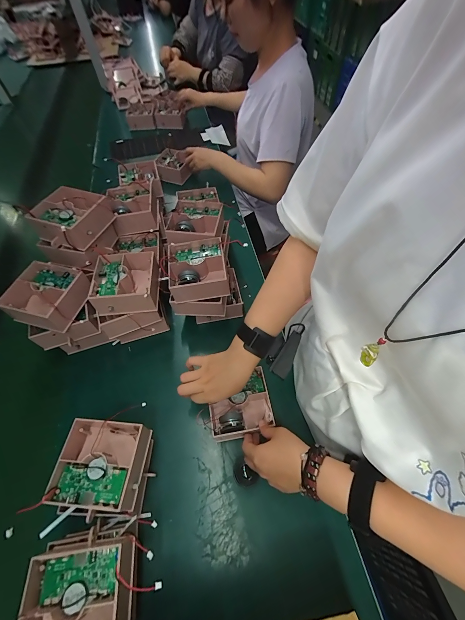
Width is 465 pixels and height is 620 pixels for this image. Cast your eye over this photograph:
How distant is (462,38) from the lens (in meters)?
0.146

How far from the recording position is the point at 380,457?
0.254 metres

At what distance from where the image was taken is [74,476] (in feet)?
1.146

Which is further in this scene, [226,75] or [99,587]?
[226,75]

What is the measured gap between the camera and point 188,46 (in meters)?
1.152

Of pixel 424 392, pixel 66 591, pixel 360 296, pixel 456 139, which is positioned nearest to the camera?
pixel 456 139

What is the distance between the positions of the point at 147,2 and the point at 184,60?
0.982 m

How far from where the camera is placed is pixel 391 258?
199 millimetres

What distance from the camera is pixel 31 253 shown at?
42.63 inches

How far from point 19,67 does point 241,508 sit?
2355mm

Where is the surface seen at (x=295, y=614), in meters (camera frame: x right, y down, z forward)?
(0.077, 0.376, 0.327)

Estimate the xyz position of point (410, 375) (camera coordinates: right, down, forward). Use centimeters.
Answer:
(14.1, 5.2, 20.9)

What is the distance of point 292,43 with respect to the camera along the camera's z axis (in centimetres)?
62.2

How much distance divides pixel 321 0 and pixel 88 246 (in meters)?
2.673

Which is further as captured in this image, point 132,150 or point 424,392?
point 132,150

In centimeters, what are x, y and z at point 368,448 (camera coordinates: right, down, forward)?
(13.6, 13.8, 26.4)

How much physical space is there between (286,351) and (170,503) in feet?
0.947

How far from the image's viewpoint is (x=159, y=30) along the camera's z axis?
1754 mm

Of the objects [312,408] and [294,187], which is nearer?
[294,187]

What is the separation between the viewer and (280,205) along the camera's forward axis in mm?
347

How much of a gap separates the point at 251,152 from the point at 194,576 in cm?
90.1

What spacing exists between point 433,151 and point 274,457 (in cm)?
34.8

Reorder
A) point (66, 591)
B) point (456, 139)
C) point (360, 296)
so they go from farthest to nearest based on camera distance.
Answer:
1. point (66, 591)
2. point (360, 296)
3. point (456, 139)
